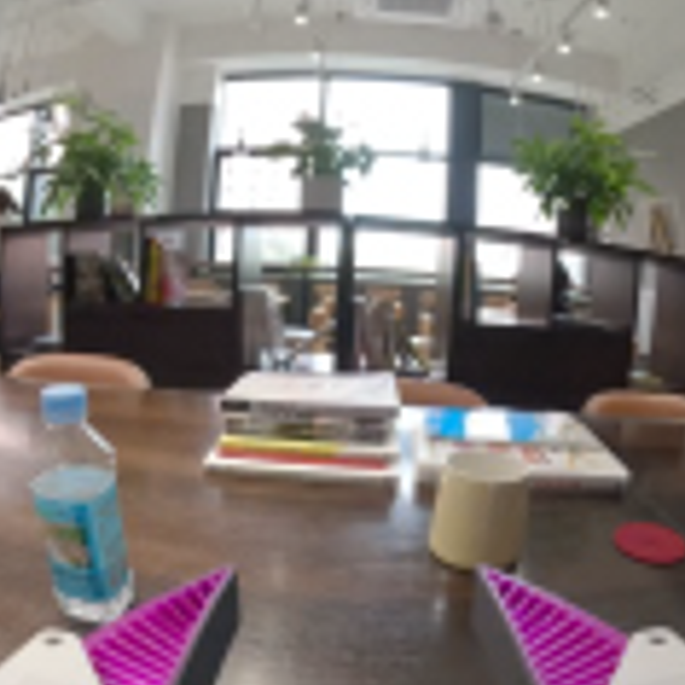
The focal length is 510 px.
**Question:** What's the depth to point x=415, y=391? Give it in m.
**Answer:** 1.01

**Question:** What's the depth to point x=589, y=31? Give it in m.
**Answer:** 4.36

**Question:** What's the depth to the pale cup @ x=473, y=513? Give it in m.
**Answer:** 0.40

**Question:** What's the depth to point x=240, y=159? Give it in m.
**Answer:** 6.13

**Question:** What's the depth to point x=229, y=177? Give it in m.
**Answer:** 6.19

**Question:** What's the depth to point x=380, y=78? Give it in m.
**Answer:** 5.87

